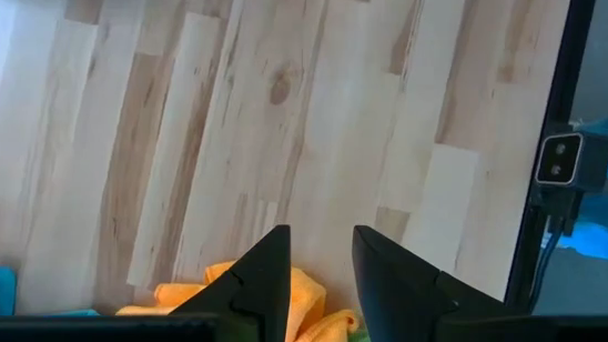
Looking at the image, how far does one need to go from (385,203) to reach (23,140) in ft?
1.212

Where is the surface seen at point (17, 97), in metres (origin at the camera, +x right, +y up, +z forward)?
(-0.294, 0.076, 0.359)

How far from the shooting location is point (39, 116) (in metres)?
0.358

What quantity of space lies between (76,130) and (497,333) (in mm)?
407

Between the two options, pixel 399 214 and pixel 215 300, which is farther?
pixel 399 214

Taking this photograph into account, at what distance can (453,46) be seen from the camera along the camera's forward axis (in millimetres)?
345

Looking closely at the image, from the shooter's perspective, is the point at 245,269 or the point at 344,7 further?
the point at 344,7

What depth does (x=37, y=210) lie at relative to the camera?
0.354 meters

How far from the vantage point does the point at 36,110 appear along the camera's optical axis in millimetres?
358

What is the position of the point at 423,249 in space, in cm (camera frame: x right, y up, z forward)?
(11.2, -7.4, 33.9)

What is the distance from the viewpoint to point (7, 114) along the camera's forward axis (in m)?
0.359

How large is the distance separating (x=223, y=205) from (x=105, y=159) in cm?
12.9

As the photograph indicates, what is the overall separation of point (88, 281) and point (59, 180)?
0.106 m

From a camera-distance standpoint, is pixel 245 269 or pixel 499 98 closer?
pixel 245 269

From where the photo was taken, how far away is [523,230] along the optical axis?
0.336 m

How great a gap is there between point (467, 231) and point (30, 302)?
1.438 feet

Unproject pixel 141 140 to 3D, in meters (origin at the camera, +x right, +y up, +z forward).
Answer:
(-0.162, 0.030, 0.353)

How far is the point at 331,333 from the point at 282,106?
0.686 ft

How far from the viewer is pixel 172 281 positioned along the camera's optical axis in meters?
0.347

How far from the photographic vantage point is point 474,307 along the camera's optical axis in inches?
2.39

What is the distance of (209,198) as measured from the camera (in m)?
0.348
